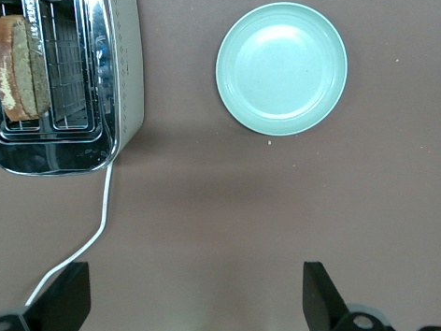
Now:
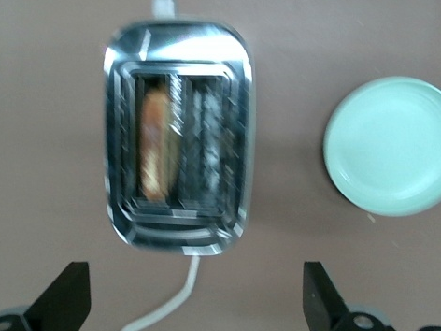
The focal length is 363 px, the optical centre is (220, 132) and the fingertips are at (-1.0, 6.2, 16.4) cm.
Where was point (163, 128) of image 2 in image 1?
[14, 46]
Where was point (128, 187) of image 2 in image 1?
out of view
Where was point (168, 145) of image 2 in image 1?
[30, 66]
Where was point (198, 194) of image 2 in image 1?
[70, 114]
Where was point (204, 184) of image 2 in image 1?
[77, 105]
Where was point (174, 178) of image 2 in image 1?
[43, 99]
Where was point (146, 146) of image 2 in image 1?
out of view
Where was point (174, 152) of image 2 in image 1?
[40, 75]
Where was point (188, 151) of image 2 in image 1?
[57, 74]
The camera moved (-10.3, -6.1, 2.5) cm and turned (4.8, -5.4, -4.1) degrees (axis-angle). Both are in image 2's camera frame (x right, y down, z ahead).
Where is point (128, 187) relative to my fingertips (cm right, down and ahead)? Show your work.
Match in image 1: out of view, so can't triangulate
Depth by eye ≈ 38.2 cm
Right of the camera = (x - centre x) * depth / focal length = (128 - 220) * 38.2 / 363 = -9.7 cm
Down from the camera = (y - centre y) * depth / focal length = (187 - 132) * 38.2 / 363 = 5.8 cm
From the fingertips = (right, down, depth) - fingertips = (-9.7, 5.8, 38.2) - (-1.0, 6.2, 16.4) = (-8.7, -0.4, 21.8) cm
Between the fingers? no
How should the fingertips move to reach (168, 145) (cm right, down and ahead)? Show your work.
Match in image 1: (30, 66)
Lens distortion: small
Corrected for the turn = (30, 66) rotated by (-4.8, 5.4, 4.1) degrees = (77, 88)
Parallax in x = 77 - 168 = -91 px
Pixels from centre = 77 - 220 = -143 px
Depth = (focal length * move right - pixels from centre * move ahead) / parallax = (363 * (-10.3) - (-143) * 2.5) / (-91) = (-3738.9 - (-357.5)) / (-91) = -3381.4 / (-91) = 37.2 cm
Right of the camera = (x - centre x) * depth / focal length = (168 - 220) * 37.2 / 363 = -5.3 cm
Down from the camera = (y - centre y) * depth / focal length = (145 - 132) * 37.2 / 363 = 1.3 cm
From the fingertips = (right, down, depth) - fingertips = (-5.3, 1.3, 37.2) - (-1.0, 6.2, 16.4) = (-4.3, -4.9, 20.8) cm
Between the fingers? no
